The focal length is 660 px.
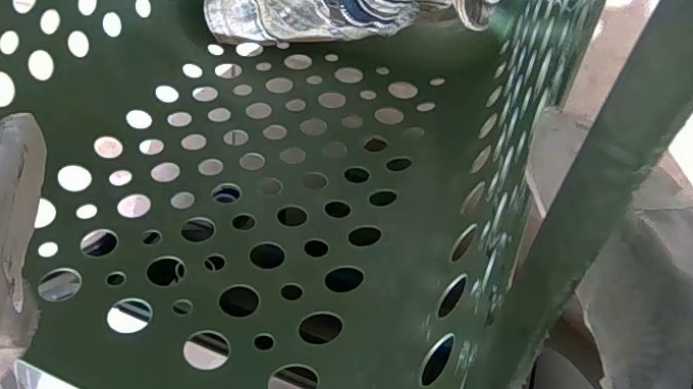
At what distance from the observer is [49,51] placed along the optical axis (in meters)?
0.332

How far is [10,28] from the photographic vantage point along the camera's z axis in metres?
0.308

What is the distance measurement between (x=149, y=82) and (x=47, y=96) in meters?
0.069

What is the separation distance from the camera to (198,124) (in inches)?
14.69

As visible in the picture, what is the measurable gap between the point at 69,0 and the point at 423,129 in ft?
0.671

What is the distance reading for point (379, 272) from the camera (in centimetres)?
27.2

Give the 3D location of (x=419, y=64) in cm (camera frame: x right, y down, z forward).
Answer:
(4.2, -7.8, 40.8)

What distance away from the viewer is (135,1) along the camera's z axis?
383mm

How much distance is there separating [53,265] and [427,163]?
7.24 inches

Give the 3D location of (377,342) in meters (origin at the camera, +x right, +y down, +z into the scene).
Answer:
(0.010, 0.052, 0.244)

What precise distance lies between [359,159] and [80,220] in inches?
5.67

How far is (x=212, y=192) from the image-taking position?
33.2 cm

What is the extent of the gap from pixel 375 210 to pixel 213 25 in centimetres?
18.9

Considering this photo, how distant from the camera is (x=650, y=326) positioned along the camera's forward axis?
9.4cm

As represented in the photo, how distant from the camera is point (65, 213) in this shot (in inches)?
12.12

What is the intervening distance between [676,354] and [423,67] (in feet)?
1.086

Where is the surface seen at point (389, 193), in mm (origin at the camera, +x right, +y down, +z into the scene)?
(18, -1, 313)

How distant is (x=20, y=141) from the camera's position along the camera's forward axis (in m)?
0.105
